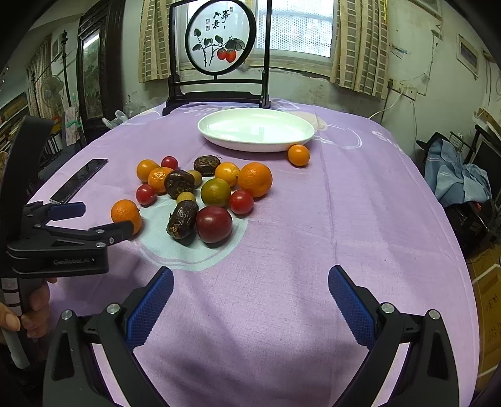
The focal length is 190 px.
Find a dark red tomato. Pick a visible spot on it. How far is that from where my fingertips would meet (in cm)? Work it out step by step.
Where the fingertips would meet: pixel (253, 266), depth: about 12.9 cm
Dark red tomato: pixel (214, 222), depth: about 18.4 cm
Forward = object depth - fingertip depth = 18.4 - 12.9 = 5.5 cm
Right of the fingertips: about -3.7 cm
Down from the fingertips: about -2.8 cm
Distance = sqrt(forward^2 + right^2 + down^2) = sqrt(5.5^2 + (-3.7)^2 + (-2.8)^2) = 7.2 cm
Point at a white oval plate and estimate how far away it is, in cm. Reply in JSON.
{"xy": [242, 129], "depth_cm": 42.3}
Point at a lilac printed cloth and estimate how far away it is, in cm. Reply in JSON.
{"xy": [251, 327], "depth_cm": 14.1}
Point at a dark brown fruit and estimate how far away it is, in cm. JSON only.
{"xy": [183, 218], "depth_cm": 18.4}
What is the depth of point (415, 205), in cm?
25.4
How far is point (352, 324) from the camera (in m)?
0.07
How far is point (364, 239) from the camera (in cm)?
20.5
